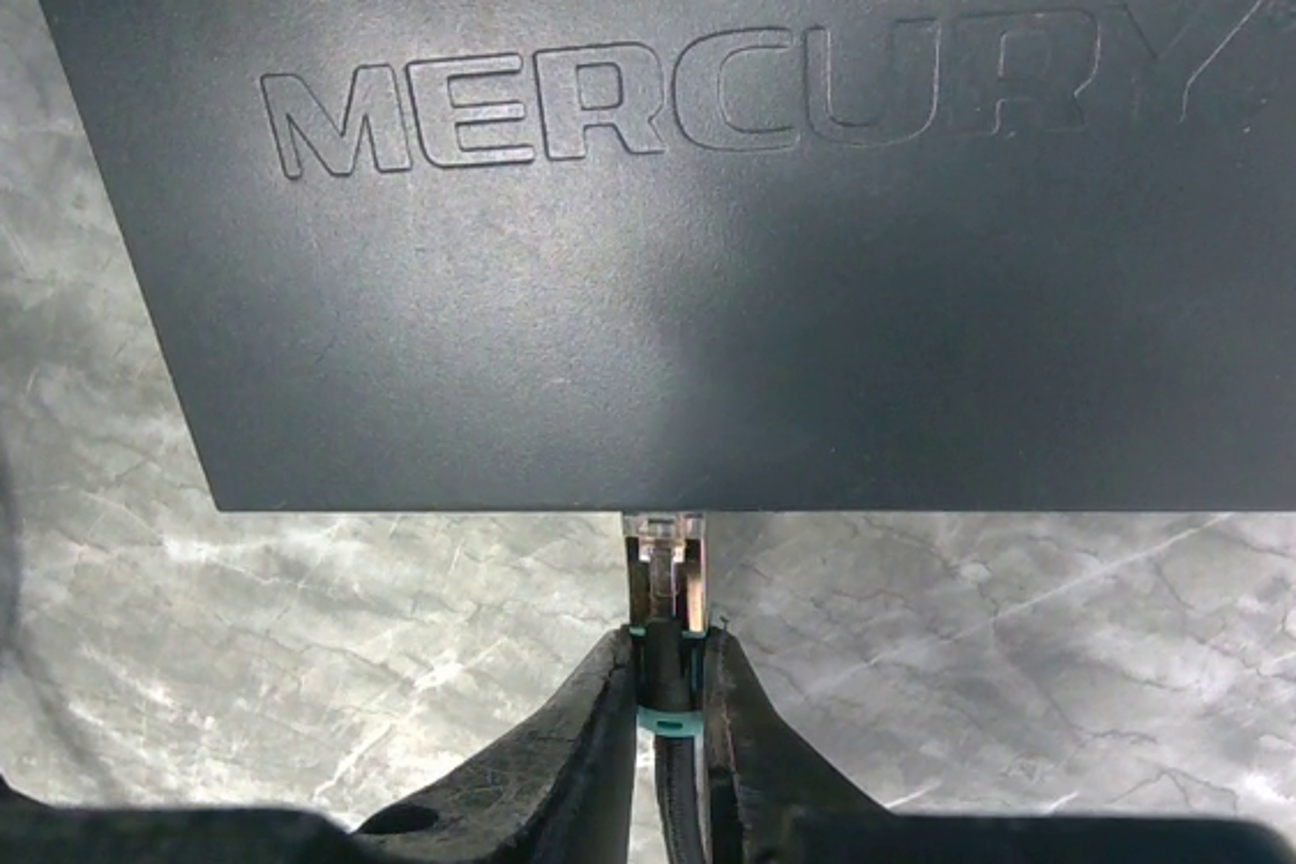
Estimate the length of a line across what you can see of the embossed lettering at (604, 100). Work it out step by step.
Real size ≈ 1.4 cm
Endpoints: (541, 105), (662, 97)
Size in the image = √((662 − 541)² + (105 − 97)²) = 121 px
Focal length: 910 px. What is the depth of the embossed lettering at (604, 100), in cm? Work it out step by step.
Depth = focal length × real size ÷ size in the image = 910 × 1.4 ÷ 121 = 10.5 cm
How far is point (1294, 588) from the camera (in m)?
0.140
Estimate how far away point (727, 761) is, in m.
0.092
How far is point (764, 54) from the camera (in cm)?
9.5
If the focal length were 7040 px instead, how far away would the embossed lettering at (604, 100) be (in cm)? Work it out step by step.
Depth = focal length × real size ÷ size in the image = 7040 × 1.4 ÷ 121 = 81.5 cm
